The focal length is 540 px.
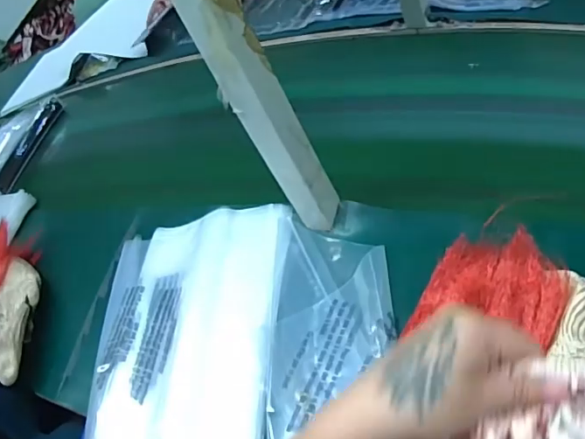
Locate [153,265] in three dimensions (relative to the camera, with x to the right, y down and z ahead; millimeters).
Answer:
(-201, 57, 752)

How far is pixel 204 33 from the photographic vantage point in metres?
0.468

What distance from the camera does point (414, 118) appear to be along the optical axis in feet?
2.596

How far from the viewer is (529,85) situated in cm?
72.1

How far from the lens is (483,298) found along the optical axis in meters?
0.449

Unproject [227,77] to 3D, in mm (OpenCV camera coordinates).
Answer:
(-68, -135, 504)

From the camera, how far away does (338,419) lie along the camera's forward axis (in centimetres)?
28.3

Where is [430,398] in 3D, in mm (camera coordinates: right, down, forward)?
(71, 94, 265)

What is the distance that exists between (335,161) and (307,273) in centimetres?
25.2

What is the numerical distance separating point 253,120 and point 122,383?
371mm

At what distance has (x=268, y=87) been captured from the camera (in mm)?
524

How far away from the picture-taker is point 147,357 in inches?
26.25

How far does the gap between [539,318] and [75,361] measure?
648mm

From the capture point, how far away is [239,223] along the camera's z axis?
71.9 cm

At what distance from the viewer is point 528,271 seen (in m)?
0.442
